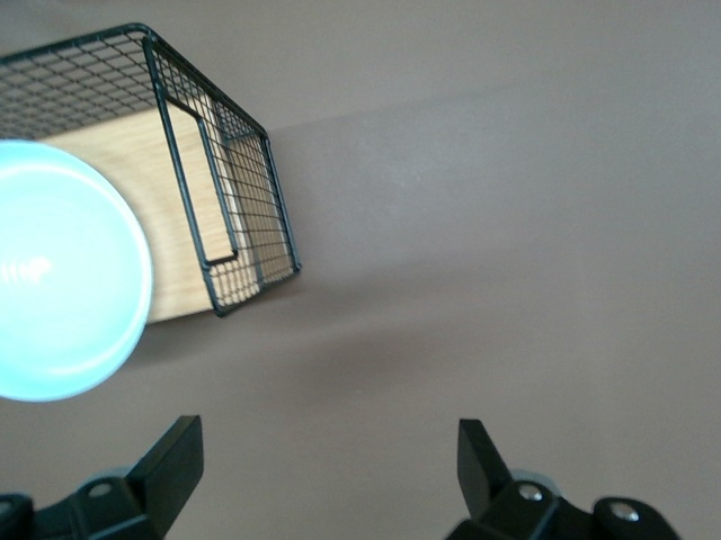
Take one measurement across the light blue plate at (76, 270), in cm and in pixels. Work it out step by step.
Physical size: about 16.9 cm
Edge pixels: (76, 158), (76, 394)
Apparent size = 394 - 158 = 236 px
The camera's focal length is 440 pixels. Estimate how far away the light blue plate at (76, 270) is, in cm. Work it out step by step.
Depth = focal length * physical size / apparent size = 440 * 16.9 / 236 = 31.5 cm
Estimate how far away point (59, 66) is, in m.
0.475
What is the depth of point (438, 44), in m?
0.450
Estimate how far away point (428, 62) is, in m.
0.453
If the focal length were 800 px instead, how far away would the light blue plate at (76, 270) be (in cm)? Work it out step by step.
Depth = focal length * physical size / apparent size = 800 * 16.9 / 236 = 57.3 cm
